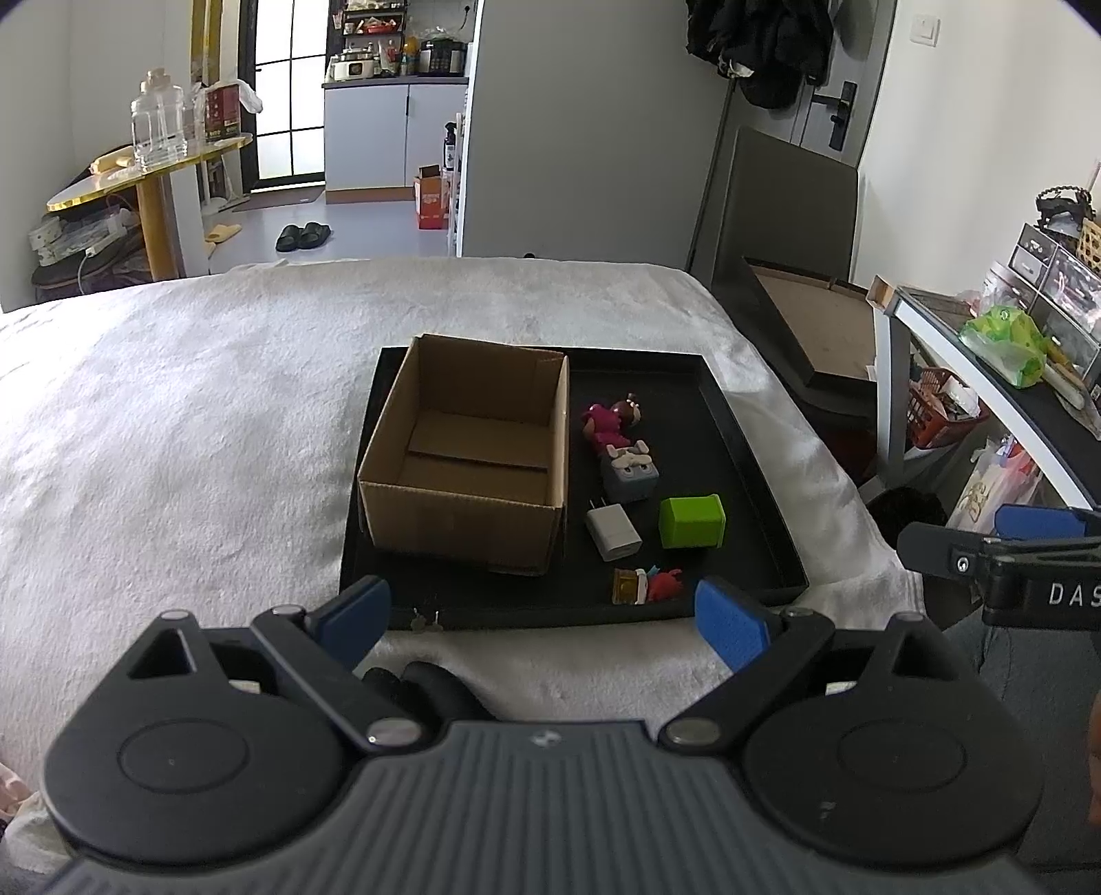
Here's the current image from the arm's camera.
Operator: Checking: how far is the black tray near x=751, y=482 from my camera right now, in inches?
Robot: 19.5 in
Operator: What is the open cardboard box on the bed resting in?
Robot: It is resting in a black tray.
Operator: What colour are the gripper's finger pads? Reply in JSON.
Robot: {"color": "blue"}
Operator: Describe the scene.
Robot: A gripper points towards a bed with a pale, fluffy cover, where several small items lie close together. Beyond the bed are a grey partition, a kitchen area and a door with dark clothes hanging by it. A cluttered desk stands on the right.
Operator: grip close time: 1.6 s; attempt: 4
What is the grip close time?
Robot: The grip close time is 1.6 s.
